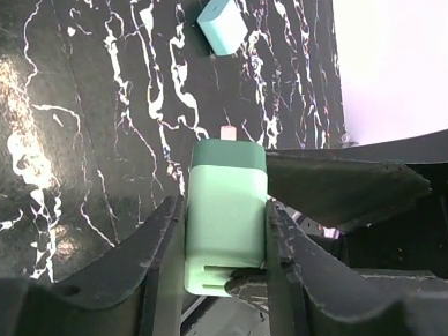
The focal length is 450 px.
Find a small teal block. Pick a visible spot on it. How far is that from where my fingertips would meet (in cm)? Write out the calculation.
Where the fingertips would meet: pixel (226, 209), depth ≈ 14.9 cm
Small teal block: pixel (222, 22), depth ≈ 43.1 cm
Forward = object depth - fingertip depth = 43.1 - 14.9 = 28.2 cm
Right of the fingertips ≈ -0.8 cm
Down from the fingertips ≈ -14.2 cm
Straight-line distance = sqrt(forward^2 + right^2 + down^2) = sqrt(28.2^2 + (-0.8)^2 + (-14.2)^2) = 31.6 cm
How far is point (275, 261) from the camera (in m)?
0.102
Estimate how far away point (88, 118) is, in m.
0.339
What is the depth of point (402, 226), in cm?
19.9
